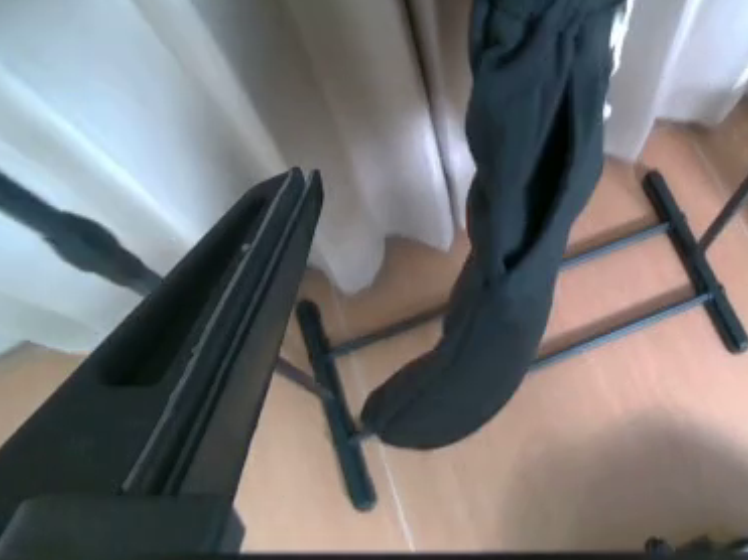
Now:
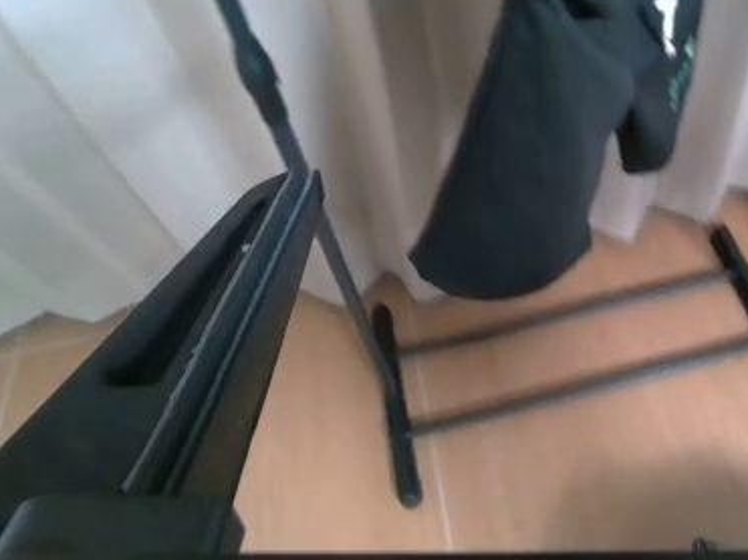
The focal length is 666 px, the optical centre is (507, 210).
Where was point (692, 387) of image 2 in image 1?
[632, 351]
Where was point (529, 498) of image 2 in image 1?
[481, 486]
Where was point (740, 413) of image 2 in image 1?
[680, 373]
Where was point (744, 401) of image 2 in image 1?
[684, 360]
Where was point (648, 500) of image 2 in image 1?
[596, 472]
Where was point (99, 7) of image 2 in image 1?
out of view
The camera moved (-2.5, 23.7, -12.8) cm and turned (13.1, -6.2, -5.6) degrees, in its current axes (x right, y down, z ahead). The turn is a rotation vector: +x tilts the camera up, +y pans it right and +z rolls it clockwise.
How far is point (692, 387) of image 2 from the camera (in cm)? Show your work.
Same point in image 1: (632, 351)
Lens distortion: small
With the camera's turn undone = (632, 351) rotated by (-13.1, 6.2, 5.6) degrees = (698, 545)
Disparity in y = 545 − 387 = 158 px
Pixels from centre = 545 − 210 = 335 px
Depth = (focal length × move down − pixels from centre × move ahead) / disparity = (666 × 23.7 − 335 × (-12.8)) / 158 = (15784.2 − (-4288)) / 158 = 20072.2 / 158 = 127.0 cm
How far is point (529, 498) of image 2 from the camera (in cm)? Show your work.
Same point in image 1: (481, 486)
Lens distortion: small
With the camera's turn undone = (481, 486) rotated by (-13.1, 6.2, 5.6) degrees = (516, 686)
Disparity in y = 686 − 498 = 188 px
Pixels from centre = 686 − 210 = 476 px
Depth = (focal length × move down − pixels from centre × move ahead) / disparity = (666 × 23.7 − 476 × (-12.8)) / 188 = (15784.2 − (-6092.8)) / 188 = 21877 / 188 = 116.4 cm
